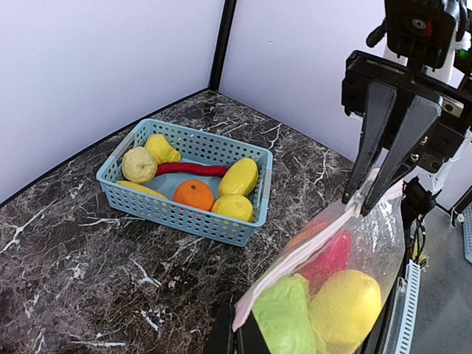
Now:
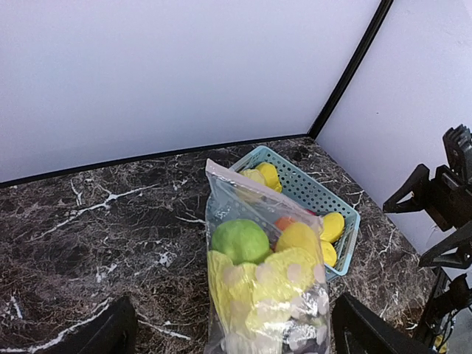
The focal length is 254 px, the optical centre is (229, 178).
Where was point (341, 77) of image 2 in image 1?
[221, 19]
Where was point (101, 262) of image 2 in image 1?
[25, 298]
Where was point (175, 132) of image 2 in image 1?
[60, 140]
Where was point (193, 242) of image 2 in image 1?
[100, 244]
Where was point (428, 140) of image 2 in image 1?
[331, 50]
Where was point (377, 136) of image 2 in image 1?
[278, 64]
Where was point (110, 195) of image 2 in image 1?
[17, 229]
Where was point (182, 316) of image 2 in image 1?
[110, 323]
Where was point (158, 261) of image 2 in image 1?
[73, 276]
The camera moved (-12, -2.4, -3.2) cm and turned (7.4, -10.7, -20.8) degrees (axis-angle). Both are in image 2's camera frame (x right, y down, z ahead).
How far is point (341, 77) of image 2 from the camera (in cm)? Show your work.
In image 1: (221, 19)
Lens distortion: too large to triangulate
Estimated depth ≈ 82.9 cm
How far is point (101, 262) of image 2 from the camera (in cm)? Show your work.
In image 1: (25, 298)
Lens distortion: too large to triangulate
Estimated depth ≈ 35.7 cm
